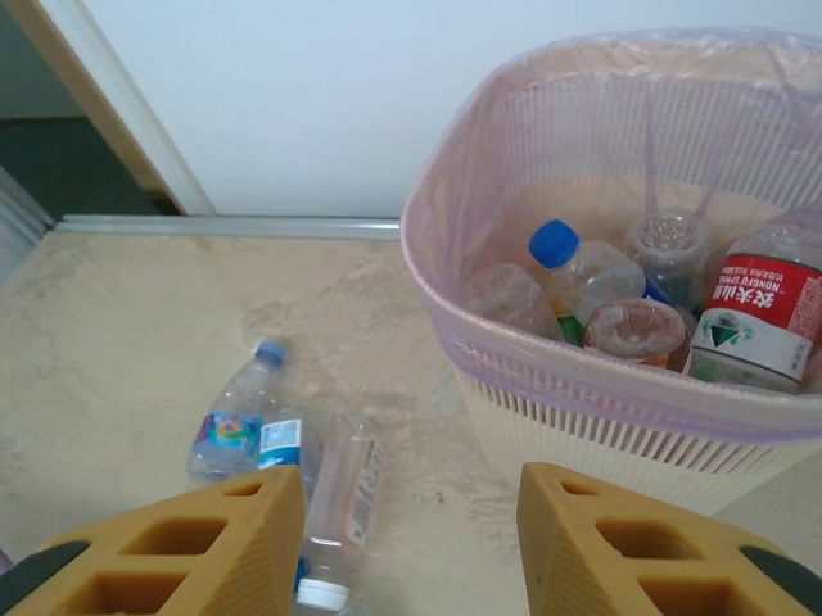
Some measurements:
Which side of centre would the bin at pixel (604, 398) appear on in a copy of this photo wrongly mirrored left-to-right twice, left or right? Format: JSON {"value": "right"}
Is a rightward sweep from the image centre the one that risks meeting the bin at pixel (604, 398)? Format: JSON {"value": "yes"}
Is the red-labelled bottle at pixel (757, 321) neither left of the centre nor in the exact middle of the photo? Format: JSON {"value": "yes"}
